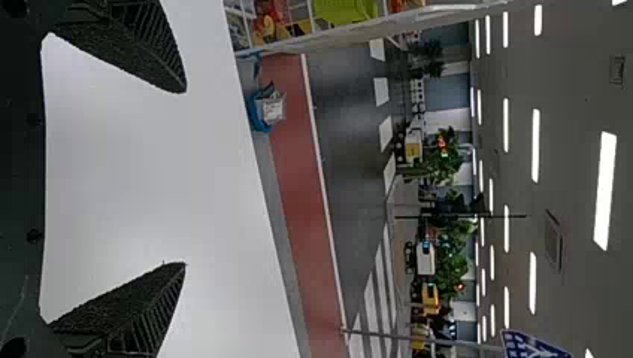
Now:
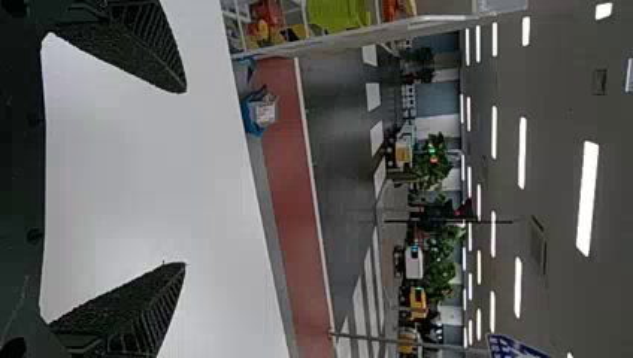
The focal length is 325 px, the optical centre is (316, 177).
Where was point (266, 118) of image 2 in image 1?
[274, 115]
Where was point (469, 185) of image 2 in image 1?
[481, 180]
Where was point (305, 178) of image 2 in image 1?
[314, 175]
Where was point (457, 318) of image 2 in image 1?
[470, 314]
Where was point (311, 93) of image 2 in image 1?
[318, 89]
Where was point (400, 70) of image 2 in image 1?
[408, 65]
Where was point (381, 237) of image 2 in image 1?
[392, 233]
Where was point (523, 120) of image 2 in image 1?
[536, 112]
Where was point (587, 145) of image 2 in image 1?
[604, 136]
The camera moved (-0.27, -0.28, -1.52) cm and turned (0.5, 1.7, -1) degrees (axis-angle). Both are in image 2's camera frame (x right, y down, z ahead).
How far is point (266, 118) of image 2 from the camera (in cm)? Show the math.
Match in image 1: (274, 115)
Lens distortion: small
With the camera's turn undone = (274, 115) rotated by (-0.5, -1.7, 1) degrees = (265, 117)
Disparity in x = 265 − 266 = -1 px, too small to triangulate
Depth ≈ 203.7 cm
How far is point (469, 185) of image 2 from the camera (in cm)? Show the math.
Match in image 1: (481, 180)
Lens distortion: small
With the camera's turn undone = (481, 180) rotated by (-0.5, -1.7, 1) degrees = (469, 186)
Disparity in y = 186 − 185 = 1 px, too small to triangulate
Depth ≈ 853.2 cm
